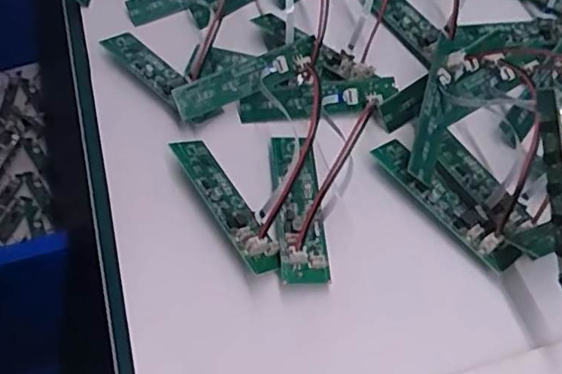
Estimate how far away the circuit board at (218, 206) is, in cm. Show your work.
Endpoints: (181, 141), (272, 270)
Physical span ~ 7.6 cm
Span in pixels = sqrt((272 - 181)**2 + (270 - 141)**2) = 158 px
Focal length ~ 600 px
Depth = focal length * physical span / span in pixels = 600 * 7.6 / 158 = 28.9 cm
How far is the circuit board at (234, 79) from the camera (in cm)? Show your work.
Endpoints: (176, 108), (312, 51)
Physical span ~ 7.9 cm
Span in pixels = sqrt((312 - 176)**2 + (108 - 51)**2) = 147 px
Depth = focal length * physical span / span in pixels = 600 * 7.9 / 147 = 32.2 cm
